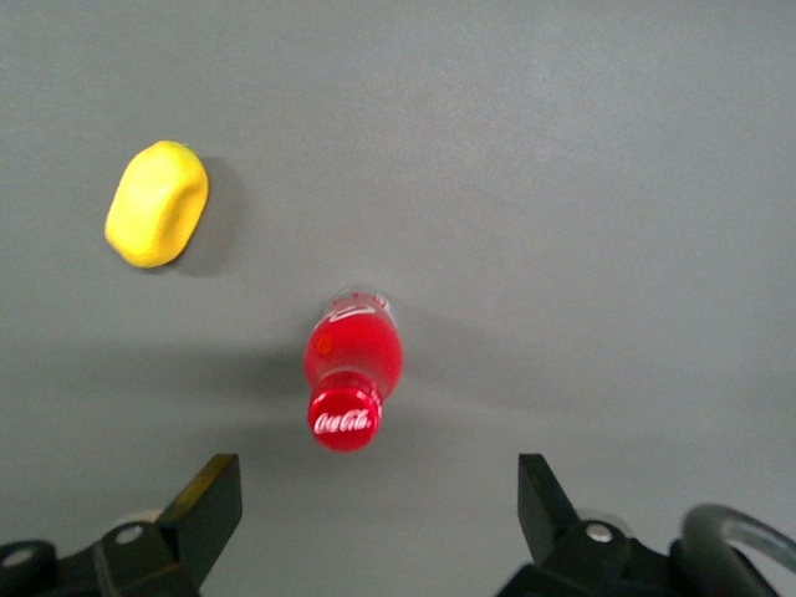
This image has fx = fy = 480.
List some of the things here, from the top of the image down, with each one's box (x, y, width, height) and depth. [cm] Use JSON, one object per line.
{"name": "yellow lemon", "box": [104, 141, 105, 126], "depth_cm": 28.5}
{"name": "red Coca-Cola bottle", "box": [303, 291, 100, 160], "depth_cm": 20.2}

